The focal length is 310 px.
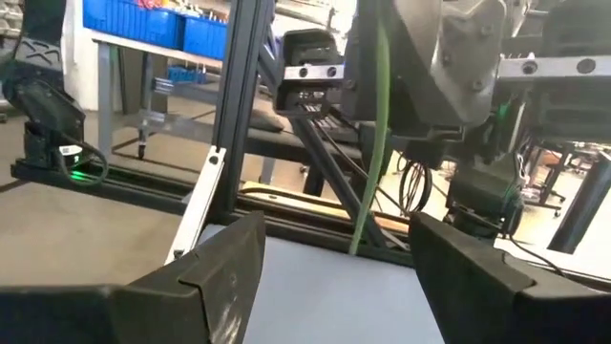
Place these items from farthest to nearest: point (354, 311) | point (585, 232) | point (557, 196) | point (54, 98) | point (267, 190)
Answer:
point (557, 196)
point (585, 232)
point (267, 190)
point (54, 98)
point (354, 311)

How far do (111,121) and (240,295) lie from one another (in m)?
2.588

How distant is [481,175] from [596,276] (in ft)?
1.027

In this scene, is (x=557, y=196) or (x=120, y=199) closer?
(x=120, y=199)

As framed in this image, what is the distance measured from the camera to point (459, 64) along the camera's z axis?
128 millimetres

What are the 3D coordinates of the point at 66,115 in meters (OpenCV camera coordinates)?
(-0.327, -0.079, 0.408)

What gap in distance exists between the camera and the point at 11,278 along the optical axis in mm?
1307

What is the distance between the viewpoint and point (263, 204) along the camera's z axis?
47.0 cm

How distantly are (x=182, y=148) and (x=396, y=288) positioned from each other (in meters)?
3.165

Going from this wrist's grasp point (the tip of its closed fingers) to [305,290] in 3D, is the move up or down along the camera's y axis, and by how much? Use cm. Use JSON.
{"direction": "down", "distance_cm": 10.9}

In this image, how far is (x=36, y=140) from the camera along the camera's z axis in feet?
1.327

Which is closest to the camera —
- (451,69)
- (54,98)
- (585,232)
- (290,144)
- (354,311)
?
(451,69)

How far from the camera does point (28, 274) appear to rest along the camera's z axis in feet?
4.399

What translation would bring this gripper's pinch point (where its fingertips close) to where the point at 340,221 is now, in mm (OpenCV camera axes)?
(35, 53, 356)

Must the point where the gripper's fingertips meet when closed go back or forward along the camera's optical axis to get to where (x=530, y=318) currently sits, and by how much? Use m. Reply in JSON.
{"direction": "back", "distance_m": 0.054}

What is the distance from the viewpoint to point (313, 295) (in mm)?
332

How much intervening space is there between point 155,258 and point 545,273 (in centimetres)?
185.4

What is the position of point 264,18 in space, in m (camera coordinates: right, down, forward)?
(-0.051, -0.174, 0.344)

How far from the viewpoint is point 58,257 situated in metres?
1.475

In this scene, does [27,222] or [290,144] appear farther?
[27,222]

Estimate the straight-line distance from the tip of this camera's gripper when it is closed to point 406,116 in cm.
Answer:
7.2

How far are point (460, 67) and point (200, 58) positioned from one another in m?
1.981

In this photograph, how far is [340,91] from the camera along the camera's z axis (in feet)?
0.630

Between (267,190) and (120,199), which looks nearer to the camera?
(120,199)

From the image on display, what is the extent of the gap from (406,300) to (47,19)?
1.784ft

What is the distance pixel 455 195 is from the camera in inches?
17.02

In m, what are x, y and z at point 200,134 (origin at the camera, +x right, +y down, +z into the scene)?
(-0.948, -0.340, 2.644)
